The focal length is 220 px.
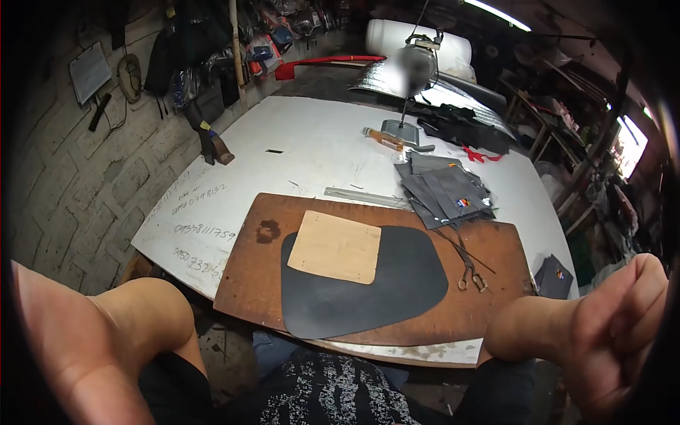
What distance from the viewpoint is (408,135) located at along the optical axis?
948 mm

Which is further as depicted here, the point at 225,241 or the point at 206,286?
the point at 225,241

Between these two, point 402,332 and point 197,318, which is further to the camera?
point 197,318

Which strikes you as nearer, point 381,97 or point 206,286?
point 206,286

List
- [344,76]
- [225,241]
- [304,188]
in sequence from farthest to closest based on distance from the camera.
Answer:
[344,76] → [304,188] → [225,241]

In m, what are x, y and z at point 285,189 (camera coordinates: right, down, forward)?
(-0.194, -0.094, 0.721)

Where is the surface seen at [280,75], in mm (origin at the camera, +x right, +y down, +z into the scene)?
(-575, -1305, 1645)

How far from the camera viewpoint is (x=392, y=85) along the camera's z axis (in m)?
1.259

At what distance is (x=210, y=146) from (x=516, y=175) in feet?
4.786

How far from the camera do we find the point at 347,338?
427mm

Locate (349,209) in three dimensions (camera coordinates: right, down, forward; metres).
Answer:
(0.018, -0.022, 0.653)

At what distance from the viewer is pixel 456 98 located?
1242mm

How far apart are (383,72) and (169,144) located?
5.302ft

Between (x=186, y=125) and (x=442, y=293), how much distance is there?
172.1cm

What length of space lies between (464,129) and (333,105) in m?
0.721

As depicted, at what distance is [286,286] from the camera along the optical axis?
49.5 cm

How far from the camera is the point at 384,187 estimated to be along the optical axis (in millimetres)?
737

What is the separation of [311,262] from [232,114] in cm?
182.9

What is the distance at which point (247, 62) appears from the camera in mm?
1203

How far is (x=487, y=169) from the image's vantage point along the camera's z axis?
2.793ft

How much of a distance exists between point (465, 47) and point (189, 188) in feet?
8.261

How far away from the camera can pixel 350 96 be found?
1212mm

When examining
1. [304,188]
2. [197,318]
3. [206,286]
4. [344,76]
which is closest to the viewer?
[206,286]
